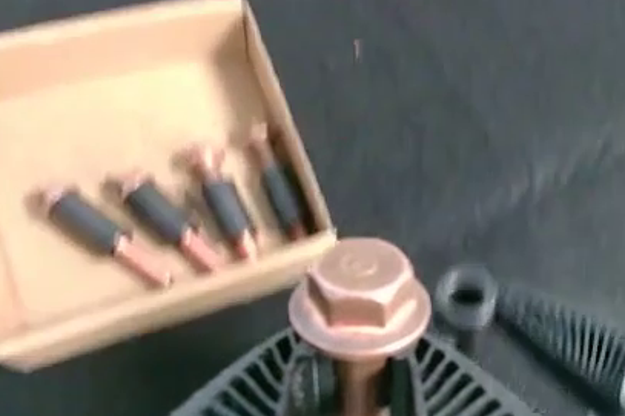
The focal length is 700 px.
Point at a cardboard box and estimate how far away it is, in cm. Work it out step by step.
Pixel: (112, 74)
Edge pixels: (95, 14), (162, 326)
Size in pixels = √((162 - 95)² + (326 - 14)²) = 319 px
Actual size ≈ 15.9 cm
Distance = focal length × actual size / size in pixels = 700 × 15.9 / 319 = 34.9 cm
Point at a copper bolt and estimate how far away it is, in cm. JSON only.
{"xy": [353, 402], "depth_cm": 12.4}
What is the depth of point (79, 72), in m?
0.363
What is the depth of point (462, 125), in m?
0.407
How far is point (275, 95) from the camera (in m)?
0.358
